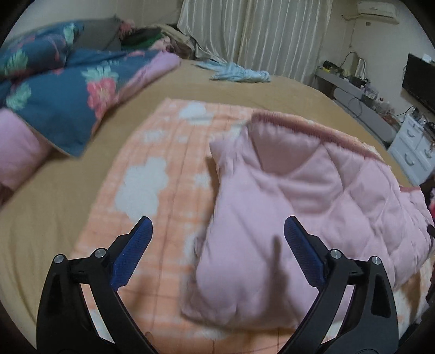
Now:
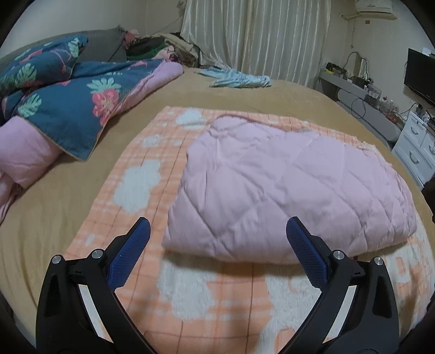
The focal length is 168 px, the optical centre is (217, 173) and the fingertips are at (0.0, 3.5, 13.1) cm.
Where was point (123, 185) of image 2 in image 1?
[125, 187]
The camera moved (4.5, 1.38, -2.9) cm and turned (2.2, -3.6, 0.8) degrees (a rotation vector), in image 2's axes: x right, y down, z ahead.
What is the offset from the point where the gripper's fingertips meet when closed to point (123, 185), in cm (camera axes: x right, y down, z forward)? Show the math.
Same point in image 1: (125, 187)
Lens distortion: too large to triangulate
Estimated depth ≈ 30.1 cm
Right of the camera ≈ -19.0 cm
Down from the camera ≈ 2.3 cm
Offset = (right, down, depth) - fingertips = (-19.0, 2.3, 30.1) - (0.0, 3.5, 13.1) = (-19.0, -1.2, 17.0) cm
Is that point where the fingertips would close? no
